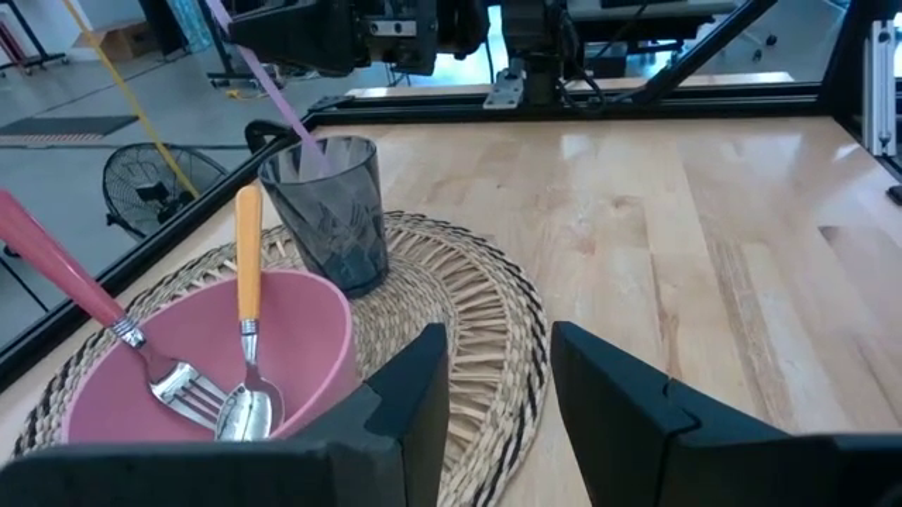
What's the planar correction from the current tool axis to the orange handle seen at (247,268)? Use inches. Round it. 6 inches left, then 2 inches down
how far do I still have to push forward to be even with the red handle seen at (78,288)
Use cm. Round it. 14 centimetres
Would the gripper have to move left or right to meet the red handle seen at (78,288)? Left
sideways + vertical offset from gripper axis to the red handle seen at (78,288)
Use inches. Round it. 9 inches left, then 2 inches down
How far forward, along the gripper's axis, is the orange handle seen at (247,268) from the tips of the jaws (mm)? 180 millimetres
